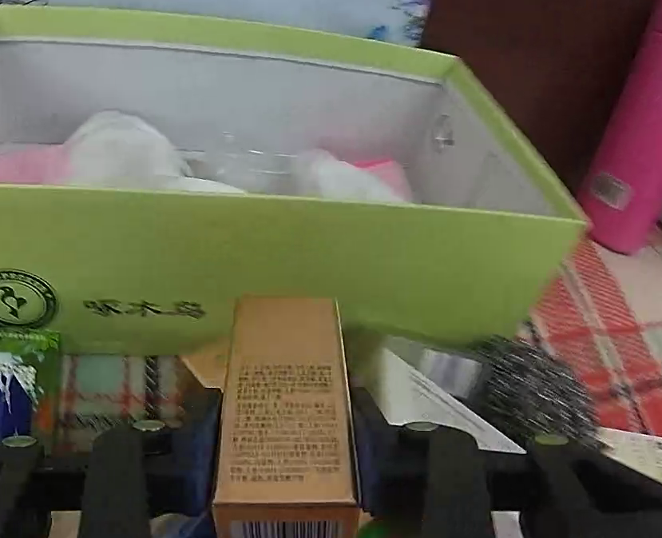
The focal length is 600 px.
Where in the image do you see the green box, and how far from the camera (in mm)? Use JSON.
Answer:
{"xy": [213, 266], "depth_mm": 206}

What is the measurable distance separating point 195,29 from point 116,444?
0.258m

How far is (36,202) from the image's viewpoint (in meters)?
0.170

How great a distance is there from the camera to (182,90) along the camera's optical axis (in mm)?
316

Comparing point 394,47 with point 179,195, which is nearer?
point 179,195

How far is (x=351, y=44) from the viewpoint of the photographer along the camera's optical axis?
322 mm

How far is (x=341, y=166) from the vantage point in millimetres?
296

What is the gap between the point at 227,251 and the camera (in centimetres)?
20.2

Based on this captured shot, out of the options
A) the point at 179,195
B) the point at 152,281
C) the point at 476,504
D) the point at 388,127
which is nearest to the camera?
the point at 476,504

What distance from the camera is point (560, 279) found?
35.8 cm

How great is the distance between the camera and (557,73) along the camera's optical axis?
1.251ft

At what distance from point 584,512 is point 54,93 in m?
0.322

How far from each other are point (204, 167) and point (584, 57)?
0.274 meters

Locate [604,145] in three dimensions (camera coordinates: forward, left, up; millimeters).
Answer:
(393, -200, 88)

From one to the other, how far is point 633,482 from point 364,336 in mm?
168

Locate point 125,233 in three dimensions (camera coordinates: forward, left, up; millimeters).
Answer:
(187, 67, 12)

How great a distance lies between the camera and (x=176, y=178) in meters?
0.253

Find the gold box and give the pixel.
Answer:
(285,418)

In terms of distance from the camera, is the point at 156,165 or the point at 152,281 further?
the point at 156,165

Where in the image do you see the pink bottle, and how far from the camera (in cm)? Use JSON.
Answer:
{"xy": [660, 131], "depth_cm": 35.9}
